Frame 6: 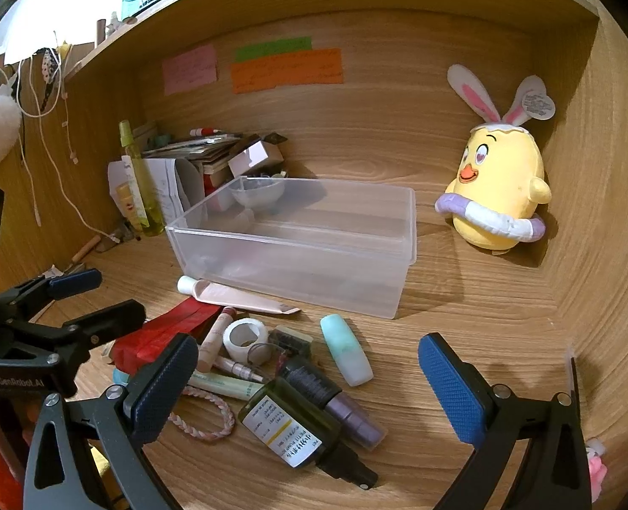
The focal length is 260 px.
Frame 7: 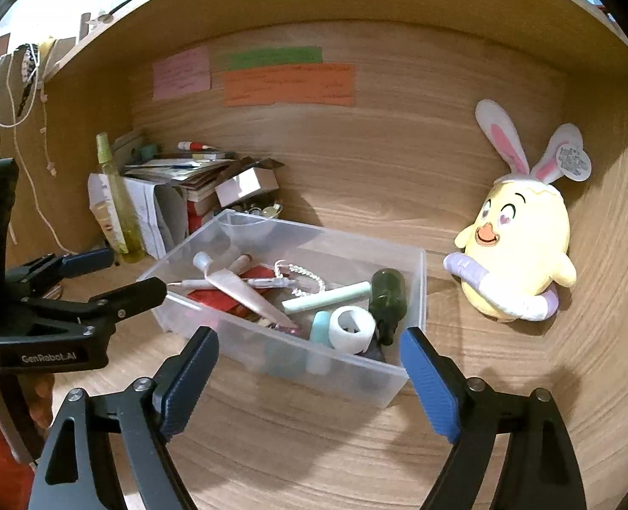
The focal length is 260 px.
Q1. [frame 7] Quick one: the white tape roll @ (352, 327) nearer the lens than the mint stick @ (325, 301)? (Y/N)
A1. Y

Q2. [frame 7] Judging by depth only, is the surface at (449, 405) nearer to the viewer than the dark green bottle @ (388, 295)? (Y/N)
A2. Y

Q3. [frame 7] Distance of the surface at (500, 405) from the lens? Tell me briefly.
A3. The surface at (500, 405) is at a depth of 5.9 centimeters.

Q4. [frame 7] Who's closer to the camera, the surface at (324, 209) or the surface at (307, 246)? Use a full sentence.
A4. For the surface at (324, 209) versus the surface at (307, 246), closer to the camera is the surface at (307, 246).

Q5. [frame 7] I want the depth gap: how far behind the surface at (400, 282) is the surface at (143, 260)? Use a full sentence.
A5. The surface at (143, 260) is more remote from the camera than the surface at (400, 282) by 9.6 centimeters.

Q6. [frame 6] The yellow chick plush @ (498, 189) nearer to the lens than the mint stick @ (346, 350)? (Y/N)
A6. N

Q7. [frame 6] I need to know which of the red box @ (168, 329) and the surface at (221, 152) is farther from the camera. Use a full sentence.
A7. Depth comparison of the red box @ (168, 329) and the surface at (221, 152): the farther is the surface at (221, 152).

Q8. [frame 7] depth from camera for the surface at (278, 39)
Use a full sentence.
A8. Measured from the camera, the surface at (278, 39) is 28.6 centimeters away.

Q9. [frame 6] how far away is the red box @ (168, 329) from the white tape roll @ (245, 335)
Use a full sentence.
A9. The estimated distance from the red box @ (168, 329) to the white tape roll @ (245, 335) is 7.0 centimeters.

